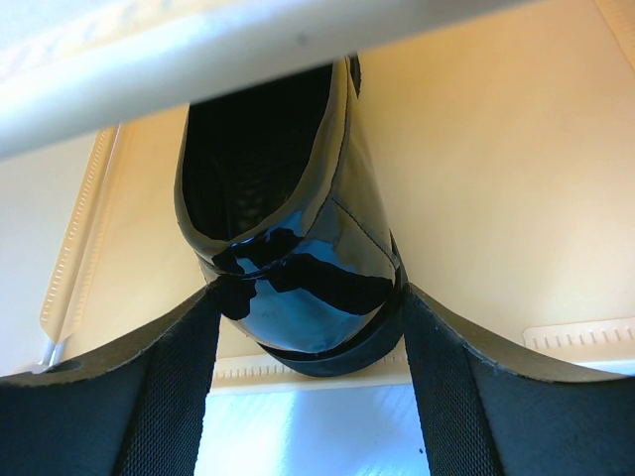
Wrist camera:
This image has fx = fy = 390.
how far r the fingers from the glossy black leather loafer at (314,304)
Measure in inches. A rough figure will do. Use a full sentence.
Measured at the fingertips, my distance to the glossy black leather loafer at (314,304) is 1 inch.
